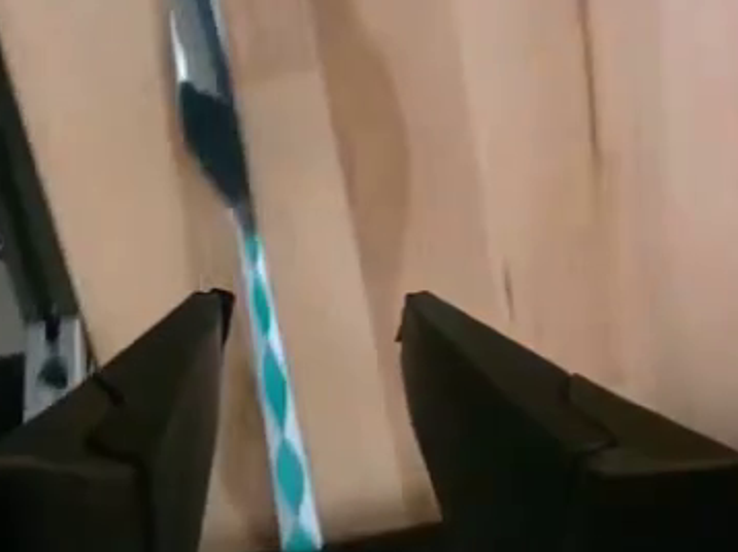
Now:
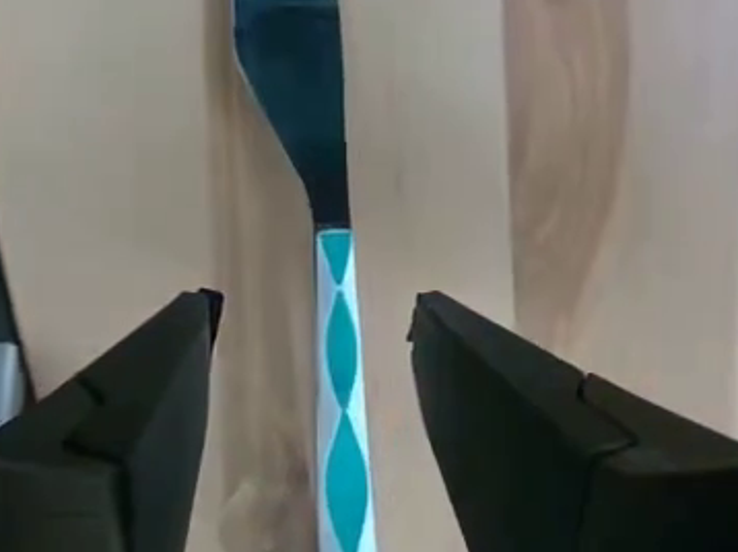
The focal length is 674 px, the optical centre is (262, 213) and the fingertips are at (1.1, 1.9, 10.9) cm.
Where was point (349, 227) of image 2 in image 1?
[260, 236]
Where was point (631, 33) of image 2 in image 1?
[403, 118]
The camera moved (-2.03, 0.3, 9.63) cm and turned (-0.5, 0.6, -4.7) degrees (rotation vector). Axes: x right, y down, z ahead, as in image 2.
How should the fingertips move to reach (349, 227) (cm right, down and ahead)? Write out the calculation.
In image 1: (260, 236)
Lens distortion: small
Without the rotation = (260, 236) rotated by (0.5, -0.6, 4.7) degrees = (251, 230)
Parallax in x = 251 - 349 = -98 px
Pixels from centre = 251 - 262 = -11 px
Depth = (focal length · move right - pixels from centre · move ahead) / parallax = (674 · (-2.03) - (-11) · 9.63) / (-98) = (-1368.22 - (-105.93)) / (-98) = -1262.29 / (-98) = 12.9 cm
Right of the camera = (x - centre x) · depth / focal length = (349 - 262) · 12.9 / 674 = 1.7 cm
Down from the camera = (y - centre y) · depth / focal length = (227 - 213) · 12.9 / 674 = 0.3 cm
Offset = (right, down, depth) - fingertips = (1.7, 0.3, 12.9) - (1.1, 1.9, 10.9) = (0.6, -1.6, 2.0) cm
If I closed now, would that point be between the fingertips? no
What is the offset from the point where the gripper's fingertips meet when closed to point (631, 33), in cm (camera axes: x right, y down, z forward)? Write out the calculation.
In image 1: (403, 118)
Lens distortion: small
Without the rotation = (403, 118) rotated by (0.5, -0.6, 4.7) degrees = (403, 124)
Parallax in x = 403 - 631 = -228 px
Pixels from centre = 403 - 262 = 141 px
Depth = (focal length · move right - pixels from centre · move ahead) / parallax = (674 · (-2.03) - 141 · 9.63) / (-228) = (-1368.22 - 1357.83) / (-228) = -2726.05 / (-228) = 12.0 cm
Right of the camera = (x - centre x) · depth / focal length = (631 - 262) · 12.0 / 674 = 6.6 cm
Down from the camera = (y - centre y) · depth / focal length = (33 - 213) · 12.0 / 674 = -3.2 cm
Offset = (right, down, depth) - fingertips = (6.6, -3.2, 12.0) - (1.1, 1.9, 10.9) = (5.5, -5.1, 1.1) cm
If I closed now, would that point be between the fingertips? no
